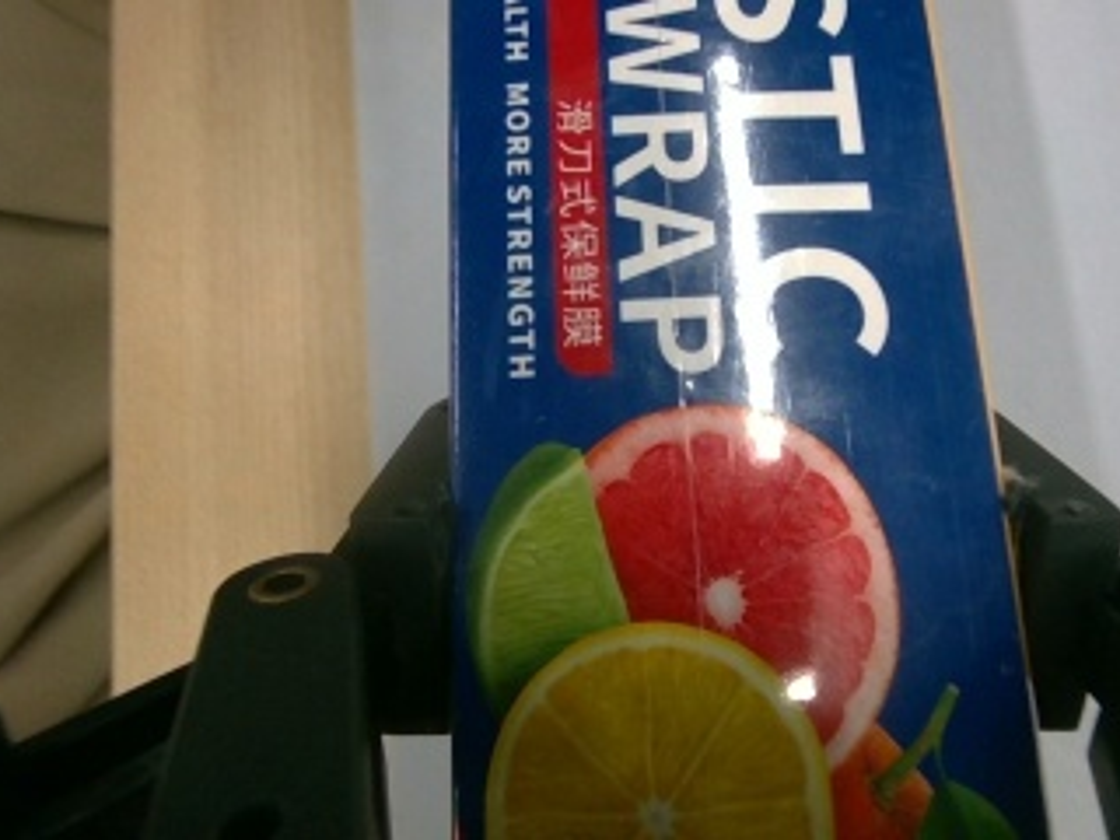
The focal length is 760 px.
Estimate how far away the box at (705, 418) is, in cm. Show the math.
Real span ≈ 4.6 cm
Edge pixels: (456, 421), (988, 416)
Span in the image = √((988 − 456)² + (421 − 416)²) = 532 px
Depth = focal length × real span / span in the image = 760 × 4.6 / 532 = 6.6 cm
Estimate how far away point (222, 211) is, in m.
0.193
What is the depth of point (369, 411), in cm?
16.5
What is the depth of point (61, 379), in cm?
19.6
